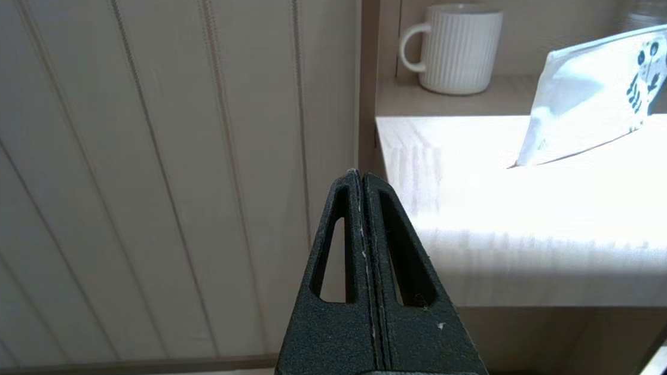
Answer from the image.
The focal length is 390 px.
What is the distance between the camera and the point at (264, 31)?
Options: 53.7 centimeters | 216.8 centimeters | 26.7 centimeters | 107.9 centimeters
53.7 centimeters
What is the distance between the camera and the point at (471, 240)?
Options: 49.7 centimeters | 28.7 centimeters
28.7 centimeters
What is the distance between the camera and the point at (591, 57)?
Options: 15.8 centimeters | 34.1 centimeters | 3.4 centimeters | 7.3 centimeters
34.1 centimeters
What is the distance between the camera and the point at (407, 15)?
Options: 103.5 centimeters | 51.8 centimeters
51.8 centimeters
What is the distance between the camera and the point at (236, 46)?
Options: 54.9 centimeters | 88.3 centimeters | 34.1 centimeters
54.9 centimeters
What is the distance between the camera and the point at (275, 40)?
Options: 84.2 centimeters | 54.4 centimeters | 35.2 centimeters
54.4 centimeters
